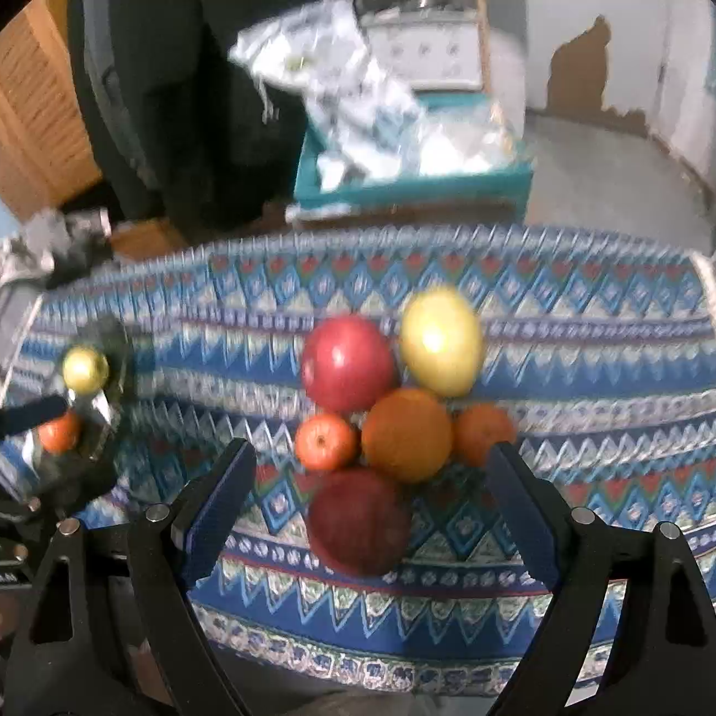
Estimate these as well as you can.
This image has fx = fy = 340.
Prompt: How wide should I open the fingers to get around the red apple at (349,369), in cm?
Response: Looks like 7 cm.

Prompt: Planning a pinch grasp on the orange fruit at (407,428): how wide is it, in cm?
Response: I'd estimate 6 cm.

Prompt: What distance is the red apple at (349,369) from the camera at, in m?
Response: Roughly 0.23 m from the viewpoint.

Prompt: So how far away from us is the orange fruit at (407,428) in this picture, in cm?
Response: Close to 21 cm.

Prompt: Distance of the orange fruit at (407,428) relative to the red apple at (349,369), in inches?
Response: Close to 2 in.

